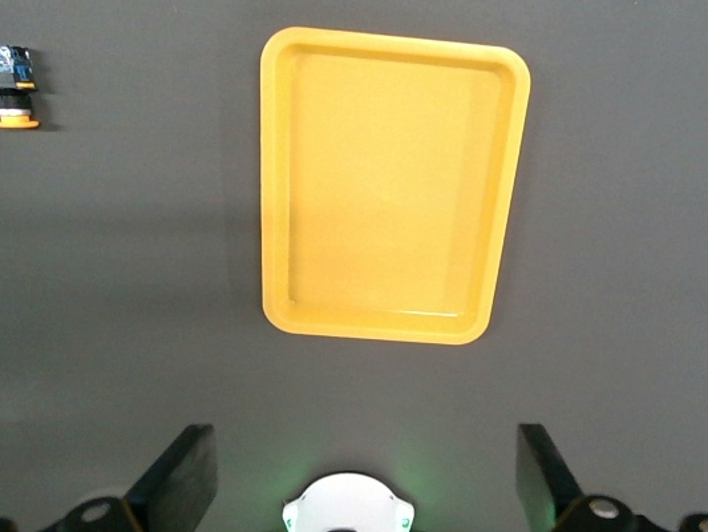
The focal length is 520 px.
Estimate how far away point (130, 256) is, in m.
0.604
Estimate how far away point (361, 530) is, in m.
0.652
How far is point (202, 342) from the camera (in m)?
0.649
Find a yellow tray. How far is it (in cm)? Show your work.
Position in the image: (393, 133)
Opposite edges: (369, 338), (398, 38)
Size in the image = √((398 − 369)² + (338 − 38)²) = 301 px
Real size ≈ 33.5 cm
Distance = focal length × real size ÷ size in the image = 520 × 33.5 ÷ 301 = 57.9 cm
